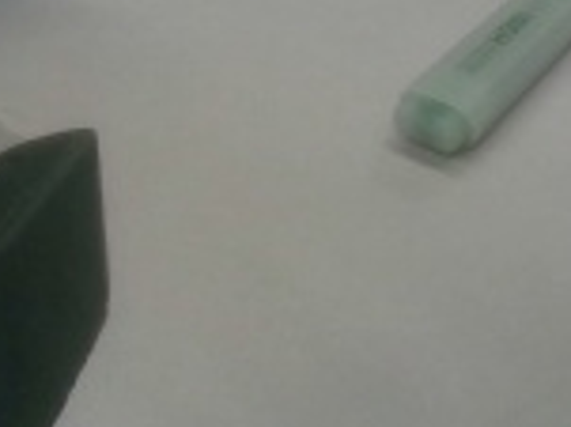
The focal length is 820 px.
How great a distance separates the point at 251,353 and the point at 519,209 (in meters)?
0.077

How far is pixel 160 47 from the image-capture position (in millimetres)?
287

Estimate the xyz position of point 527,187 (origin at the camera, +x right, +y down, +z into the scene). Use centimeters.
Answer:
(6.4, -0.7, 21.5)

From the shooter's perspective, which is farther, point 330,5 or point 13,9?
point 13,9

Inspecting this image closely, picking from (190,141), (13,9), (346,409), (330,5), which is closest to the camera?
(346,409)

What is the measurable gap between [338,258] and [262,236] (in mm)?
22

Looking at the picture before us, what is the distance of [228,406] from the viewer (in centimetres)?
18.3

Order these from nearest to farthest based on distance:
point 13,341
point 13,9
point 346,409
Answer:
point 13,341, point 346,409, point 13,9

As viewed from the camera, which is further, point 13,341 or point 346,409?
point 346,409

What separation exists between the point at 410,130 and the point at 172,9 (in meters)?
0.119

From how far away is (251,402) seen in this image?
18.4 centimetres

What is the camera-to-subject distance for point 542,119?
0.762ft

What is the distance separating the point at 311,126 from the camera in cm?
24.5

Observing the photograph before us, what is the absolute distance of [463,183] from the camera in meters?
0.219

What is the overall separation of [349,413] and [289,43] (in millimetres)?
143

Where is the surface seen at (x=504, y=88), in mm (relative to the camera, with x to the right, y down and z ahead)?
(62, -35, 228)

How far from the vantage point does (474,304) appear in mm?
192

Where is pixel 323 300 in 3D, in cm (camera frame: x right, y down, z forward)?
(0.9, 2.0, 19.9)

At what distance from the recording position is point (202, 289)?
207 mm

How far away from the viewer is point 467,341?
0.608 ft

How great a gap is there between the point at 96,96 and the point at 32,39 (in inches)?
2.02

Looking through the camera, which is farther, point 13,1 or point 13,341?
point 13,1

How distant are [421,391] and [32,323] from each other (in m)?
0.116
